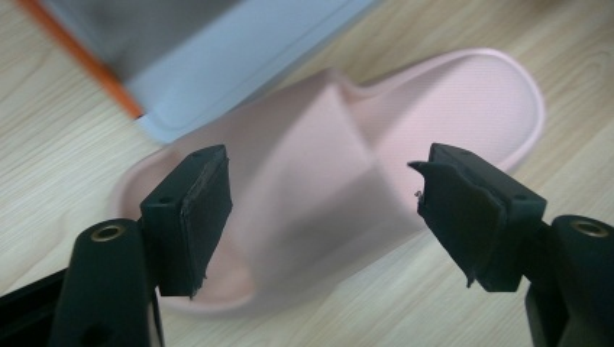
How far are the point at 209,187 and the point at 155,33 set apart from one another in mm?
164

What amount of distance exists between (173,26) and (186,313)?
0.587 feet

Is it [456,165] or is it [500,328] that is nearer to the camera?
[456,165]

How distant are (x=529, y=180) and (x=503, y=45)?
99 mm

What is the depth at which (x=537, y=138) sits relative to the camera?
0.212 metres

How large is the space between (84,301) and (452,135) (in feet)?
0.678

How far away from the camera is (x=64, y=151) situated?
19.0 cm

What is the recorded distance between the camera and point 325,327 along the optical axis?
0.184 meters

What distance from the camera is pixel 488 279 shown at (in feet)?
0.253

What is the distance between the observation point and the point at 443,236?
0.094 m

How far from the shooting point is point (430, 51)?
0.220 metres

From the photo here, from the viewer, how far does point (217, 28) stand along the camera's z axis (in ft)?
0.677

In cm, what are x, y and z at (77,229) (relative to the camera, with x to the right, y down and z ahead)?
(-13.5, 3.3, 18.4)

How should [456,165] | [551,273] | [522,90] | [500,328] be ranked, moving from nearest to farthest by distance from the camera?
[551,273], [456,165], [500,328], [522,90]

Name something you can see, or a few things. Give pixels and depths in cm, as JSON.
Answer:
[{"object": "slipper", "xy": [406, 109], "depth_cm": 20.5}, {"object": "orange post", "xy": [80, 58], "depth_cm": 14.6}]

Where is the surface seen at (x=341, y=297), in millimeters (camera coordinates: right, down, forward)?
(20, 74, 188)

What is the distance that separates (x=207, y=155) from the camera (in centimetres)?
9.9
